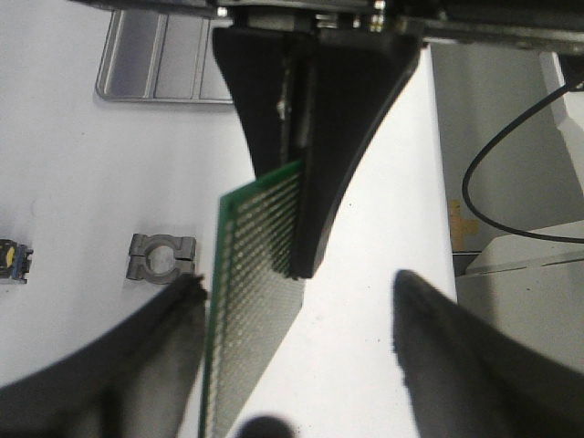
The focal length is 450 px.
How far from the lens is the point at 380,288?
0.365 m

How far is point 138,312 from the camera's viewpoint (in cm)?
9.8

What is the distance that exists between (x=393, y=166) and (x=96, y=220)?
0.872ft

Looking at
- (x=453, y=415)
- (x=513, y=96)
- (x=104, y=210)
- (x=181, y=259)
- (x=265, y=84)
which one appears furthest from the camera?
(x=513, y=96)

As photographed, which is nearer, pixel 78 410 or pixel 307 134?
pixel 78 410

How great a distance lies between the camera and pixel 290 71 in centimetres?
10.8

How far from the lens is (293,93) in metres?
0.111

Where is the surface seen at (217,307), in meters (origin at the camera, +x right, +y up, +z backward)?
(-0.014, -0.020, -0.082)

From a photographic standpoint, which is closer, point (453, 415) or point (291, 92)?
point (453, 415)

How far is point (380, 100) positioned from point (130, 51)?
1.353 ft

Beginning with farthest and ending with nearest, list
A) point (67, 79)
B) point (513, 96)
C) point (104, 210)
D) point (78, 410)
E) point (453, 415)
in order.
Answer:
point (513, 96) > point (67, 79) > point (104, 210) > point (453, 415) > point (78, 410)

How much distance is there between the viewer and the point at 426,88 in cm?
43.1

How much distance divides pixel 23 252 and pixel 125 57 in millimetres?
208

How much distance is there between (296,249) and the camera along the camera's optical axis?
0.129 metres

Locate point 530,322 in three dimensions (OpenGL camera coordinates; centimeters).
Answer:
(36.3, -18.9, -68.8)

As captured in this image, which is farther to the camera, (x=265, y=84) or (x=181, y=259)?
(x=181, y=259)

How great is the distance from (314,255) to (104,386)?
6.9 cm

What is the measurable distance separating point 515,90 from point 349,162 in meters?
1.342

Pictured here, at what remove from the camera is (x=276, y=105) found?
0.112 metres

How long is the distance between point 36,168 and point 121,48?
0.144 meters

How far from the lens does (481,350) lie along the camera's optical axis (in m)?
0.079

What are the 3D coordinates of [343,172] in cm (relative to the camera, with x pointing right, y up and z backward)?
(1.3, 0.7, -11.5)

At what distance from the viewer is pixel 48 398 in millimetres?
67
